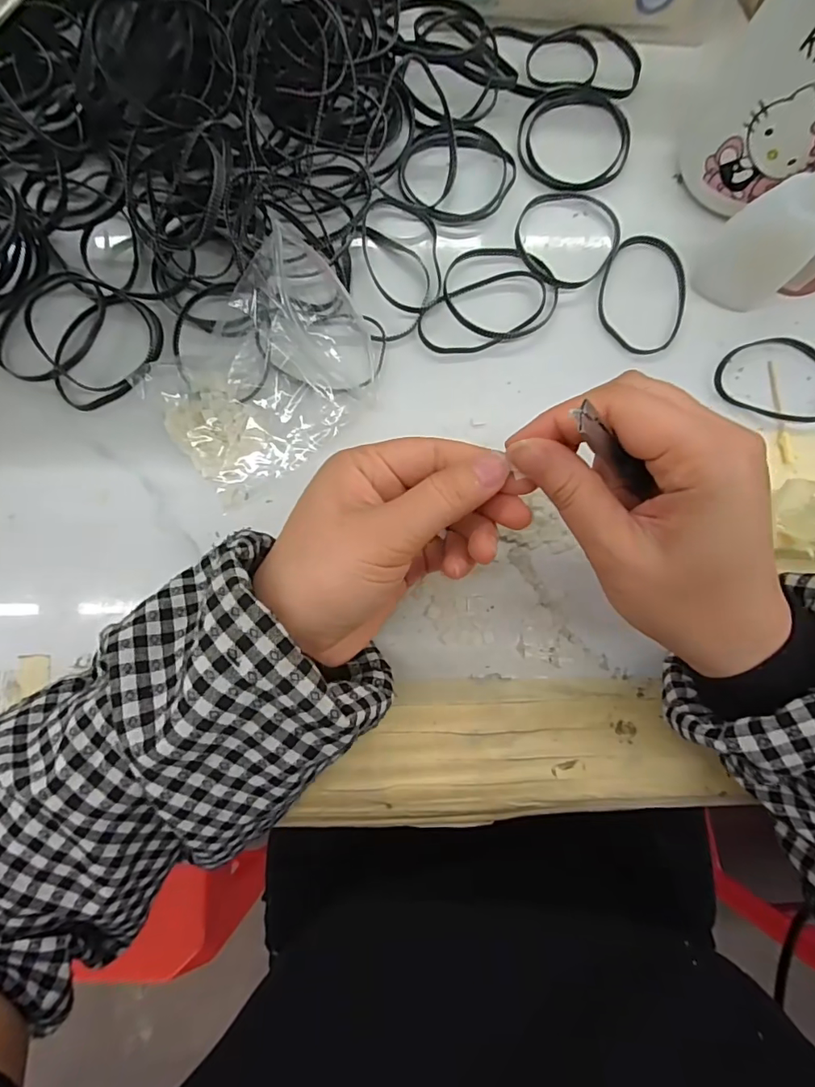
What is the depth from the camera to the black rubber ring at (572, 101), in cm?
28.8
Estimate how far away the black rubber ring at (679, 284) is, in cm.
28.1
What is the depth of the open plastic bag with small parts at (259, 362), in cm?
26.8
